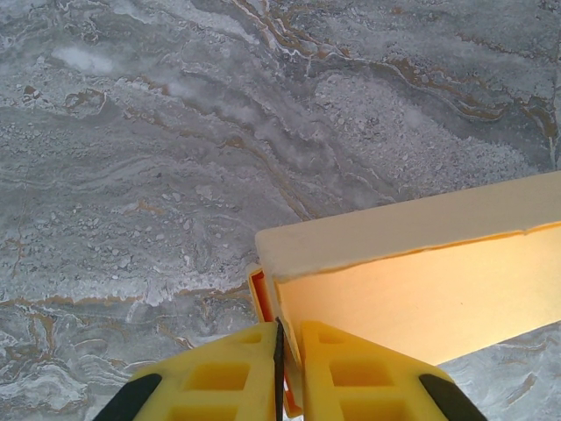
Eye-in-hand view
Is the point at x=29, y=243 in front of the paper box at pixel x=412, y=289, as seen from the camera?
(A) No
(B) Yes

A

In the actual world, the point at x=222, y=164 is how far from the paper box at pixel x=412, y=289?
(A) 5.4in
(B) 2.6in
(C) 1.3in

A

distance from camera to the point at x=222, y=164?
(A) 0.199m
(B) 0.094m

A

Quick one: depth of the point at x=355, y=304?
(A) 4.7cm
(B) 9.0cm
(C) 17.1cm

B

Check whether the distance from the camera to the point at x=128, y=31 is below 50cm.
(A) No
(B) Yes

B

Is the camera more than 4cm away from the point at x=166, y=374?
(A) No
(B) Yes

B

